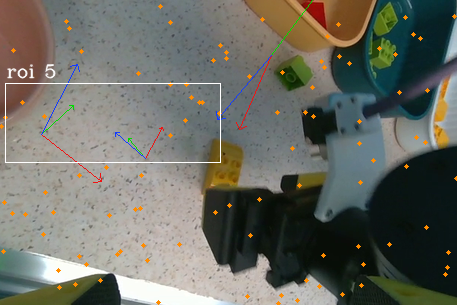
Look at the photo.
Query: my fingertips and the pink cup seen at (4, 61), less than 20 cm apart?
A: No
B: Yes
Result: A: No
